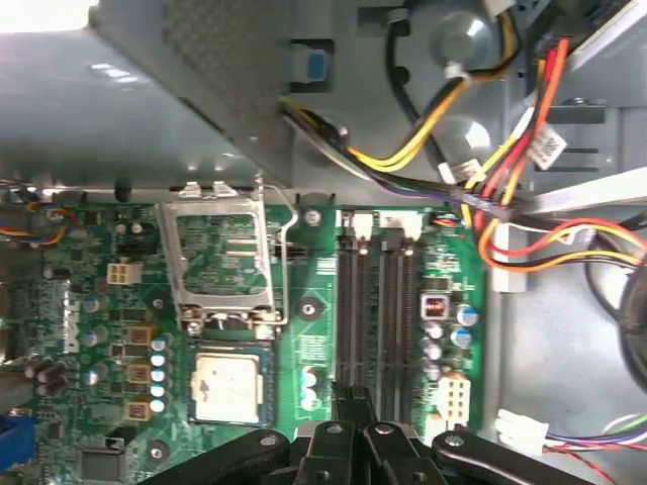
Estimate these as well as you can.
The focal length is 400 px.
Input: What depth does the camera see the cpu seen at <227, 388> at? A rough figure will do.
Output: 0.19 meters
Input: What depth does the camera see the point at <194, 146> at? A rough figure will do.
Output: 0.11 meters
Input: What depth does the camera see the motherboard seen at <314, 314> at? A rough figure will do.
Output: 0.19 meters
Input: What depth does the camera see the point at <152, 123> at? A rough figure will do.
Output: 0.09 meters
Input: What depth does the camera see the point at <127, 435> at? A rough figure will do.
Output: 0.20 meters
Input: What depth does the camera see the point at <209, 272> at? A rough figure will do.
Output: 0.19 meters
